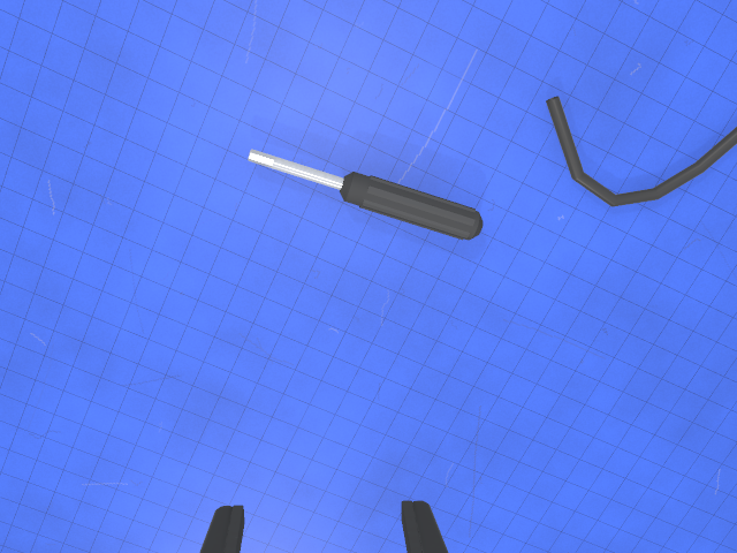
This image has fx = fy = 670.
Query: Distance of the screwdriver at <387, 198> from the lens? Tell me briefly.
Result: About 27.2 centimeters.
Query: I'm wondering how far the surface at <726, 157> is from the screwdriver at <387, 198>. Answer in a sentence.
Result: My estimate is 14.6 centimeters.
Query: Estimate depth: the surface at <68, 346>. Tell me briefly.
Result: 29.3 centimeters.
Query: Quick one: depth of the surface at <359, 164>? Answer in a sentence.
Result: I'd say 28.1 centimeters.
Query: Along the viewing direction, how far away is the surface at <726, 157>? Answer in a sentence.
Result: It's roughly 29.3 centimeters from the lens.
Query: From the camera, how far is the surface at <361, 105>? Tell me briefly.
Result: Roughly 27.4 centimeters.
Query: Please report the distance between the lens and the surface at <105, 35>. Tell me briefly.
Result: Roughly 25.7 centimeters from the viewpoint.
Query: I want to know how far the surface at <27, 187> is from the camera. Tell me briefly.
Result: Approximately 27.2 centimeters.
